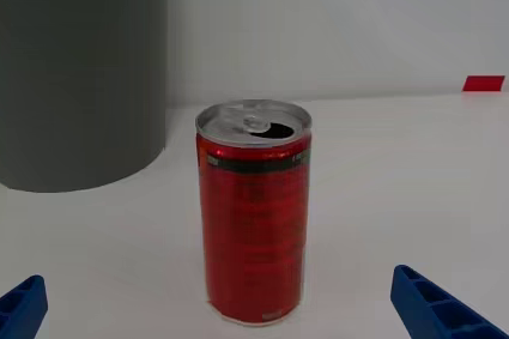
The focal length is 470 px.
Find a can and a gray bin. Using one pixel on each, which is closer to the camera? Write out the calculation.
Can: pixel (255, 225), depth ~ 20.4 cm
Gray bin: pixel (60, 11), depth ~ 29.8 cm
Compare the depths: 20.4 < 29.8
Closer to the camera: can
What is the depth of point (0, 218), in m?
0.332
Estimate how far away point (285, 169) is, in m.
0.195
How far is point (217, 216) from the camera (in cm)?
21.0
